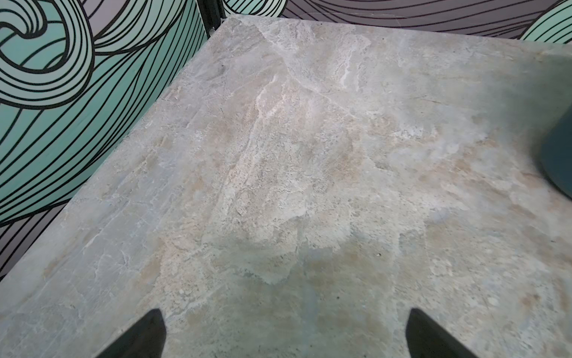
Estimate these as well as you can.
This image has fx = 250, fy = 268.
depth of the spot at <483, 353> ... 5.6 in
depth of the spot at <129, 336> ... 3.0 in
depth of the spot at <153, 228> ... 7.7 in
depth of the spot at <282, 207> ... 7.8 in
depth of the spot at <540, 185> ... 7.7 in
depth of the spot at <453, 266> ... 6.6 in
